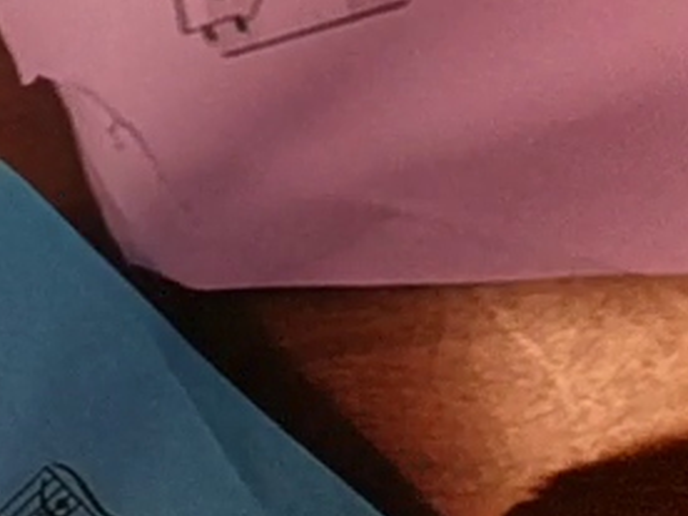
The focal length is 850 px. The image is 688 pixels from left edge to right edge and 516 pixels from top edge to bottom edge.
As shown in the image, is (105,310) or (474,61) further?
(105,310)

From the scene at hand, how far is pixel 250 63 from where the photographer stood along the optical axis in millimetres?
90

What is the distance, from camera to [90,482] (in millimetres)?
106

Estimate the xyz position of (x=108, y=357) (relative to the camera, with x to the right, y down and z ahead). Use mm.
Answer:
(-32, 14, 113)

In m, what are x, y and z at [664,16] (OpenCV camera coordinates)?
(0.026, -0.018, 0.062)

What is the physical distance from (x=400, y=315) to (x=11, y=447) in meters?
0.053

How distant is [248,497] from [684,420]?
6.0cm

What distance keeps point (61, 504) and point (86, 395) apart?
0.051 ft

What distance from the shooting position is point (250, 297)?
4.34 inches

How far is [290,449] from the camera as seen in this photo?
0.112 m

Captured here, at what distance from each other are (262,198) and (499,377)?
0.111ft

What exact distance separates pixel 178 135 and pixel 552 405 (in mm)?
55

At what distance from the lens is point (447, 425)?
0.098 m

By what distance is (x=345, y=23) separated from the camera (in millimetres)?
81

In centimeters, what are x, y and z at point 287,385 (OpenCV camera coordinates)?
(-0.7, 1.7, 11.3)

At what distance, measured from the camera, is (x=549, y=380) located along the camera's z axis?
8.6 centimetres

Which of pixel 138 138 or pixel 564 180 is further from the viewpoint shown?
pixel 138 138

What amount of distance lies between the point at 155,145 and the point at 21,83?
0.034 metres

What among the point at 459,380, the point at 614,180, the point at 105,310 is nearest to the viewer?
the point at 614,180

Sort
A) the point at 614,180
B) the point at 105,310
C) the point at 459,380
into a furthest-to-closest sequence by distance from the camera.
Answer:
the point at 105,310 → the point at 459,380 → the point at 614,180

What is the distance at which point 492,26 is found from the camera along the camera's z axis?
71 millimetres

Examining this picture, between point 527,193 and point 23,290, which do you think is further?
point 23,290

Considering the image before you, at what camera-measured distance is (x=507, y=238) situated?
0.081m
